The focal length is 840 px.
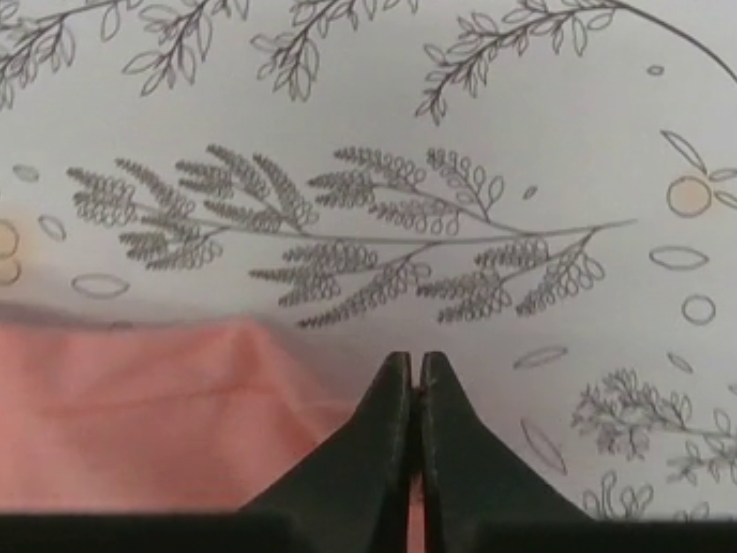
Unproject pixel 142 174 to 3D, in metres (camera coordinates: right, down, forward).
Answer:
(-0.045, -0.020, 0.172)

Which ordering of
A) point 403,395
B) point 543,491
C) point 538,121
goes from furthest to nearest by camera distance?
point 538,121 > point 403,395 > point 543,491

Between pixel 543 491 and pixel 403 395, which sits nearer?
pixel 543 491

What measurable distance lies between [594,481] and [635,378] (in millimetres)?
23

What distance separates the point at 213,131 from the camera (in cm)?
17.0

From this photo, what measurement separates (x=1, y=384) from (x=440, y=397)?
10.2cm

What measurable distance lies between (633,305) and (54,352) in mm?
117

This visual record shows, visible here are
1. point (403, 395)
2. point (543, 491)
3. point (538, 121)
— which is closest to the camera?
point (543, 491)

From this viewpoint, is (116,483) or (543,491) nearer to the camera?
(543,491)

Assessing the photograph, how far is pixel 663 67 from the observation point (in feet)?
0.526

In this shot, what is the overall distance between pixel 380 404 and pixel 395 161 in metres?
0.065

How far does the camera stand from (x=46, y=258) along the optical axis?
17.5cm

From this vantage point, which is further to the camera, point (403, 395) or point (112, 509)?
point (112, 509)

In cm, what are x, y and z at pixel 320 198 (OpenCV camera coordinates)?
(-0.9, -1.6, 16.9)

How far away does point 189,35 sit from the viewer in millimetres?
168

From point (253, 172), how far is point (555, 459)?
0.084 meters

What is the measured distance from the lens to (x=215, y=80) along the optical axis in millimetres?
168

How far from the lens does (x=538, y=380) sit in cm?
16.9

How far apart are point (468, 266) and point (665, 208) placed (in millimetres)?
41

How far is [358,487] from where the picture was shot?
0.087 m

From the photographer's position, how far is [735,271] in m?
0.163

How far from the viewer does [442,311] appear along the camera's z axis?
6.66 inches

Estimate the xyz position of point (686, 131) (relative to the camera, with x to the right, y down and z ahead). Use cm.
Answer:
(6.3, -2.8, 16.1)
